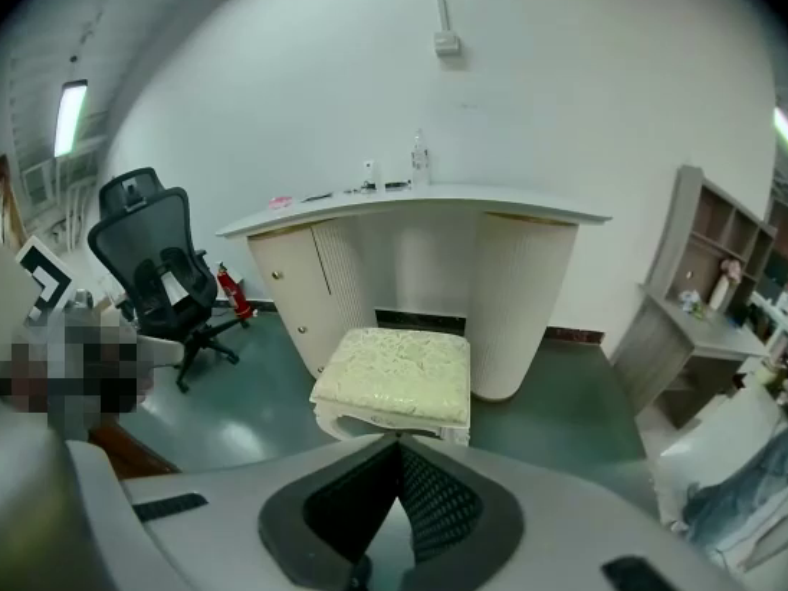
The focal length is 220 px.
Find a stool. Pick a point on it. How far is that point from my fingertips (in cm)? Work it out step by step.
Where the fingertips would meet: pixel (383, 431), depth ≈ 10.7 cm
Stool: pixel (390, 380), depth ≈ 46.4 cm
Ahead = object depth − fingertip depth = 46.4 − 10.7 = 35.7 cm
Right of the fingertips ≈ -0.7 cm
Down from the fingertips ≈ 5.8 cm
Total distance = √(ahead² + right² + down²) = √(35.7² + (-0.7)² + 5.8²) = 36.2 cm
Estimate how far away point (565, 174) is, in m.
0.619
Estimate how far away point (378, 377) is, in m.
0.473
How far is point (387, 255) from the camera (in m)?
1.065
